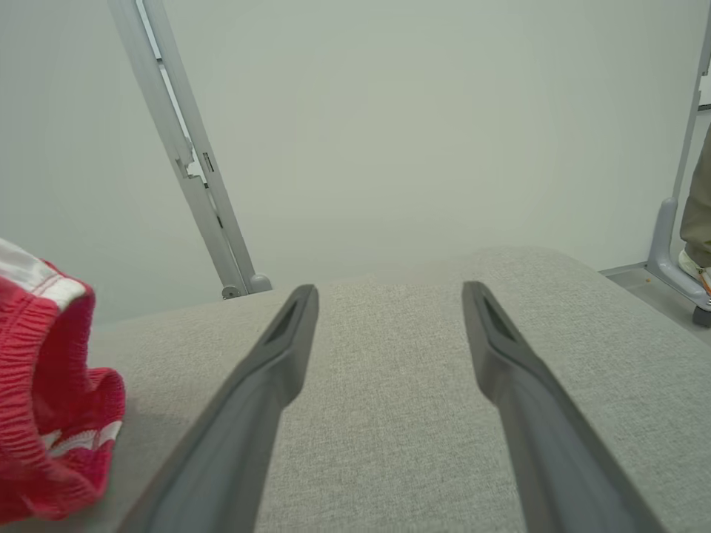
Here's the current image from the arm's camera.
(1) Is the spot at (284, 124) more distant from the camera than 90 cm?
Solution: nope
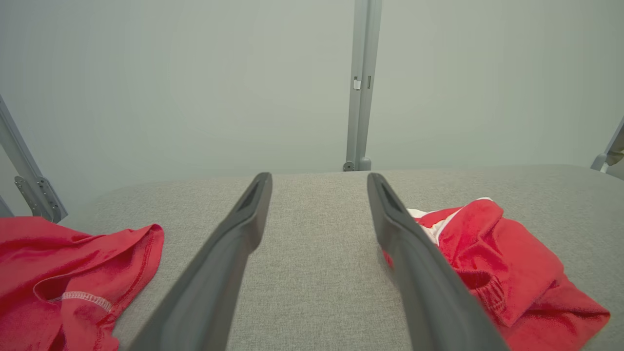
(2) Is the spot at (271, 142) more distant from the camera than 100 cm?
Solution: nope
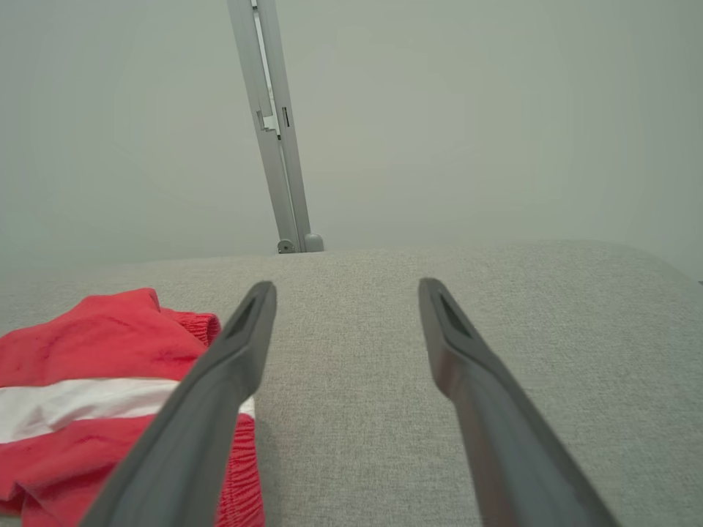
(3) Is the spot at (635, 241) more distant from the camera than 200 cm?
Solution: nope
